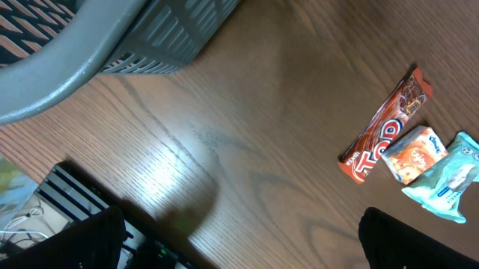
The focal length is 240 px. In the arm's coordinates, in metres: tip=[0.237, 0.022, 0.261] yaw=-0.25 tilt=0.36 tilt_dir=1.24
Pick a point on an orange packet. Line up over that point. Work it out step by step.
Orange packet: at (418, 150)
Going straight down, the gripper lands at: (235, 139)
Error right in the image ≈ 0.252 m
Error up in the image ≈ -0.010 m
Image right, in the arm's axes = (cos(yaw), sin(yaw)) = (cos(-0.25), sin(-0.25)) = (0.969, -0.247)
Image up, in the arm's axes = (-sin(yaw), cos(yaw)) = (0.247, 0.969)
Move = error right × image right + error up × image up = 0.252 × (0.969, -0.247) + (-0.010) × (0.247, 0.969) = (0.242, -0.072) m
Goal = tip + move = (0.237, 0.022) + (0.242, -0.072) = (0.479, -0.050) m
Length of the move = √(0.242² + (-0.072)²) = 0.252 m
Lined up to begin with (within 0.02 m)? 0.252 ≥ 0.02, so no
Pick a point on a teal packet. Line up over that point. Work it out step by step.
Teal packet: at (436, 190)
Going straight down, the gripper lands at: (235, 139)
Error right in the image ≈ 0.282 m
Error up in the image ≈ -0.065 m
Image right, in the arm's axes = (cos(yaw), sin(yaw)) = (cos(-0.25), sin(-0.25)) = (0.969, -0.247)
Image up, in the arm's axes = (-sin(yaw), cos(yaw)) = (0.247, 0.969)
Move = error right × image right + error up × image up = 0.282 × (0.969, -0.247) + (-0.065) × (0.247, 0.969) = (0.257, -0.133) m
Goal = tip + move = (0.237, 0.022) + (0.257, -0.133) = (0.494, -0.111) m
Length of the move = √(0.257² + (-0.133)²) = 0.289 m
Lined up to begin with (within 0.02 m)? 0.289 ≥ 0.02, so no
